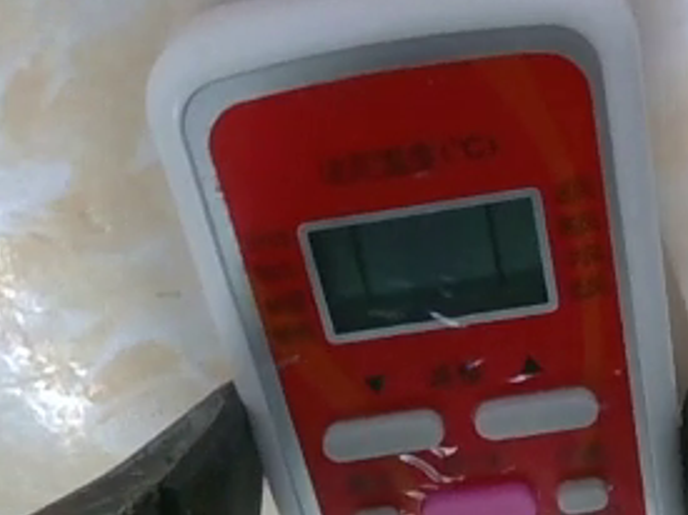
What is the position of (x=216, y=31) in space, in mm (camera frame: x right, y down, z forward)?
(-13, -25, 121)

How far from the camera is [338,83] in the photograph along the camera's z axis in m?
0.117

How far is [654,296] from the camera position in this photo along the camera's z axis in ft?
0.411

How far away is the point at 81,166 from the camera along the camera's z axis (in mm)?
142

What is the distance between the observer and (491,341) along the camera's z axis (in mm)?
127

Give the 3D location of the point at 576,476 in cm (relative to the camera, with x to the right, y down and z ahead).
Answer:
(3.0, 2.8, 13.5)

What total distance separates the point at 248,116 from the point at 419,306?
0.095 ft

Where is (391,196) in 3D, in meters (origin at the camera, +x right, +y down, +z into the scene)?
(0.006, -0.007, 0.121)

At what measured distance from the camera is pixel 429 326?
12.7 centimetres

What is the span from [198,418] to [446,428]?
3.0cm

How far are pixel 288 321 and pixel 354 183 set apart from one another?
0.019 m

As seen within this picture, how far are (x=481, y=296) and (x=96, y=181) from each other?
2.05 inches

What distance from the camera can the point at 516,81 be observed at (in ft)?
0.374

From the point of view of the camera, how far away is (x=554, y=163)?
0.117 metres

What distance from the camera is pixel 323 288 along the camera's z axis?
12.7 cm

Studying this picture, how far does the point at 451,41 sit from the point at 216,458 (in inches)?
2.05

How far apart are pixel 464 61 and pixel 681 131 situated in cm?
3.4

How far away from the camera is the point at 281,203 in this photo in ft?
0.406
